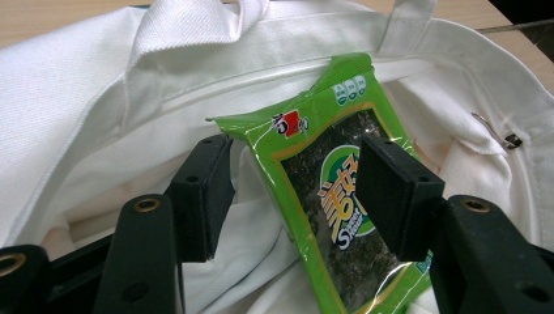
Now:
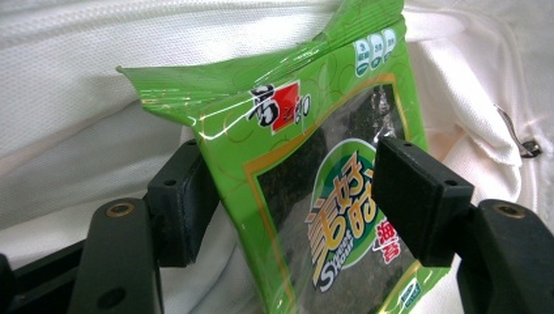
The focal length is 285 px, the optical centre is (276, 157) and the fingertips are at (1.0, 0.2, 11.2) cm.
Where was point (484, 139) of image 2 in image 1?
[467, 139]
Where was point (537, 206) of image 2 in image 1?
[530, 184]
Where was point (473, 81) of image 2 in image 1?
[449, 99]
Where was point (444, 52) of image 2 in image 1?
[420, 84]
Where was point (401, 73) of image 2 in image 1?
[378, 101]
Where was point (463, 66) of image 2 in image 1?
[437, 90]
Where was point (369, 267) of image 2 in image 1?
[381, 239]
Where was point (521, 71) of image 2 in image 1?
[483, 84]
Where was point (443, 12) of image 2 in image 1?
[408, 58]
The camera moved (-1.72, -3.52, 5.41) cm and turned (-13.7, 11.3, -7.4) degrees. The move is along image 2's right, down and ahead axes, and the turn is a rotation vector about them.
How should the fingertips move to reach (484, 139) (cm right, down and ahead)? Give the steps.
Same point in image 1: (467, 139)
Lens distortion: small
With the camera's turn undone = (467, 139) rotated by (13.7, -11.3, 7.4) degrees = (404, 94)
Parallax in x = 404 − 484 = -80 px
Pixels from centre = 404 − 276 = 128 px
Depth = (focal length × move right − pixels from centre × move ahead) ÷ parallax = (285 × (-1.72) − 128 × 5.41) ÷ (-80) = (-490.2 − 692.48) ÷ (-80) = -1182.68 ÷ (-80) = 14.8 cm
Right of the camera = (x − centre x) × depth ÷ focal length = (484 − 276) × 14.8 ÷ 285 = 10.8 cm
Down from the camera = (y − centre y) × depth ÷ focal length = (139 − 157) × 14.8 ÷ 285 = -0.9 cm
Offset = (right, down, depth) − fingertips = (10.8, -0.9, 14.8) − (1.0, 0.2, 11.2) = (9.8, -1.1, 3.6) cm
Would closing now pinch that exact spot? no
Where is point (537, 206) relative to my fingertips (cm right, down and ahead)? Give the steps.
Same point in image 1: (530, 184)
Lens distortion: small
With the camera's turn undone = (530, 184) rotated by (13.7, -11.3, 7.4) degrees = (442, 141)
Parallax in x = 442 − 537 = -95 px
Pixels from centre = 442 − 276 = 166 px
Depth = (focal length × move right − pixels from centre × move ahead) ÷ parallax = (285 × (-1.72) − 166 × 5.41) ÷ (-95) = (-490.2 − 898.06) ÷ (-95) = -1388.26 ÷ (-95) = 14.6 cm
Right of the camera = (x − centre x) × depth ÷ focal length = (537 − 276) × 14.6 ÷ 285 = 13.4 cm
Down from the camera = (y − centre y) × depth ÷ focal length = (206 − 157) × 14.6 ÷ 285 = 2.5 cm
Offset = (right, down, depth) − fingertips = (13.4, 2.5, 14.6) − (1.0, 0.2, 11.2) = (12.4, 2.3, 3.4) cm
Would closing now pinch that exact spot? no
